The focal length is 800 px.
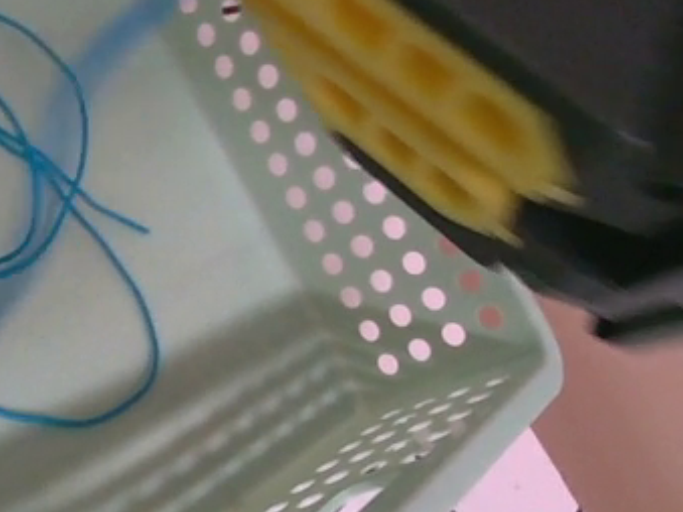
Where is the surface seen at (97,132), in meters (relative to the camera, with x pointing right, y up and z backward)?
(-0.087, 0.044, -0.281)

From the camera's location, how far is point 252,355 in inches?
11.34

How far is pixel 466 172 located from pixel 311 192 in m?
0.19

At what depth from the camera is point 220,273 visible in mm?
294

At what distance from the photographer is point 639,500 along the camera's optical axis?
1.511 ft

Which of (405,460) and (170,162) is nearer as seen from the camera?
(405,460)

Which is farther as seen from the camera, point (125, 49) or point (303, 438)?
point (125, 49)

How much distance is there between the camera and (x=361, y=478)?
230mm

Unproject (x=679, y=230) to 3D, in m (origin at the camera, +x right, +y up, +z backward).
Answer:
(0.044, 0.003, -0.112)

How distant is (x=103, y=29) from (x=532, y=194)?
0.23 meters

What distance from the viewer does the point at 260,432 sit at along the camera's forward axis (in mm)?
275

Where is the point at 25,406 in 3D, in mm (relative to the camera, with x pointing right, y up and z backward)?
(-90, -42, -215)

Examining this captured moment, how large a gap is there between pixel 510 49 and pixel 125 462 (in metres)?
0.18

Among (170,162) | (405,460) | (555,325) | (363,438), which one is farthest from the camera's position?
(555,325)

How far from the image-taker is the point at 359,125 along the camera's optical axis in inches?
5.39

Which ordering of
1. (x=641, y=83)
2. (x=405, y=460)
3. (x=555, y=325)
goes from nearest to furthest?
1. (x=641, y=83)
2. (x=405, y=460)
3. (x=555, y=325)

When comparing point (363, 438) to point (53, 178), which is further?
point (363, 438)

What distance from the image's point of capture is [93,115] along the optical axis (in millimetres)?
283

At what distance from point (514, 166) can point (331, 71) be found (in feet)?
0.11

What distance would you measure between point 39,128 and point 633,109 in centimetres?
21.5

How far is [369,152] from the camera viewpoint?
0.466 ft

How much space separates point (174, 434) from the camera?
24.8 centimetres

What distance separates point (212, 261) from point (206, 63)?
83 mm
